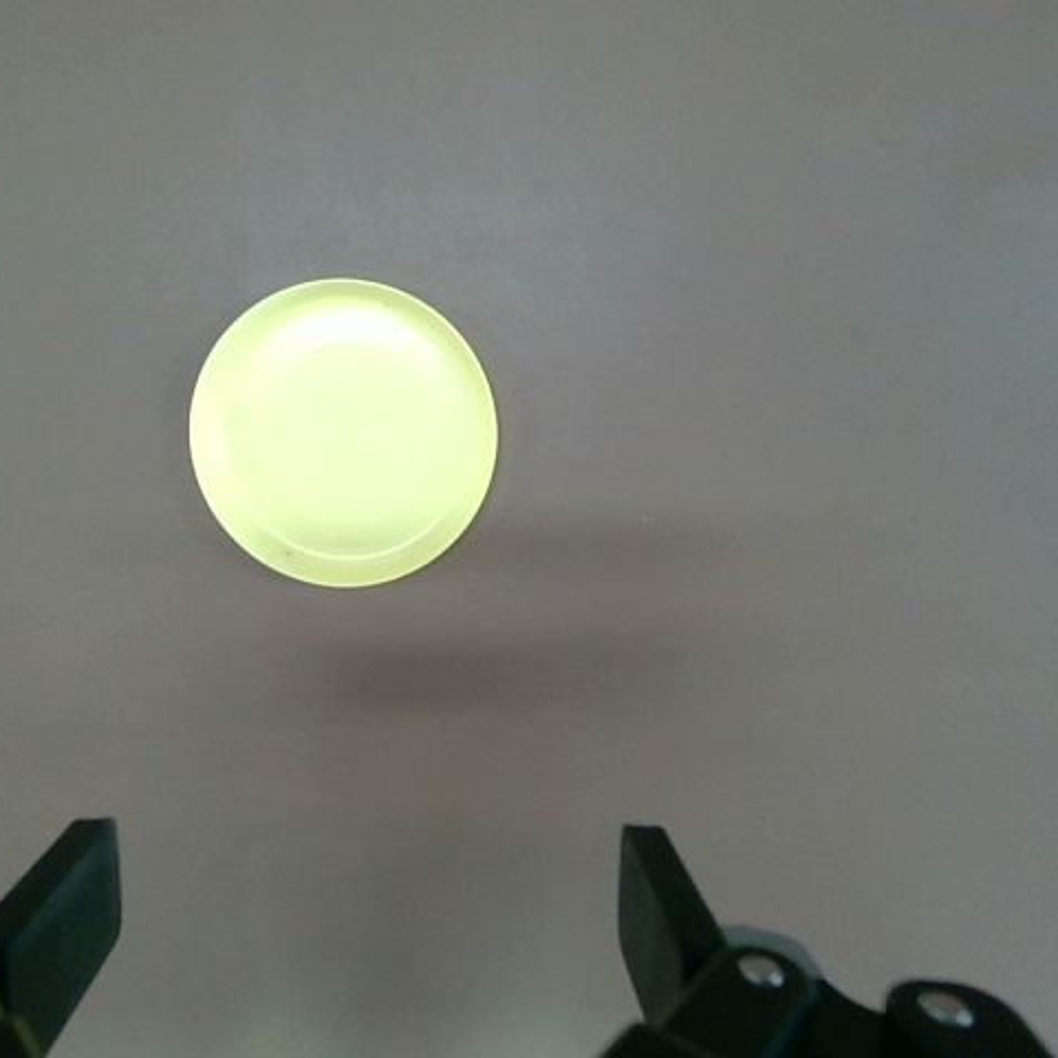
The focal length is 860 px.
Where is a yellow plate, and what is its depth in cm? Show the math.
Pixel: (342, 419)
Endpoints: (190, 433), (494, 433)
Span in pixels = 494 - 190 = 304 px
Physical span ≈ 18.8 cm
Depth = focal length × physical span / span in pixels = 860 × 18.8 / 304 = 53.2 cm
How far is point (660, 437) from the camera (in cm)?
53.5
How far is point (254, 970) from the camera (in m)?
0.590
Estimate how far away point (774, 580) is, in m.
0.547
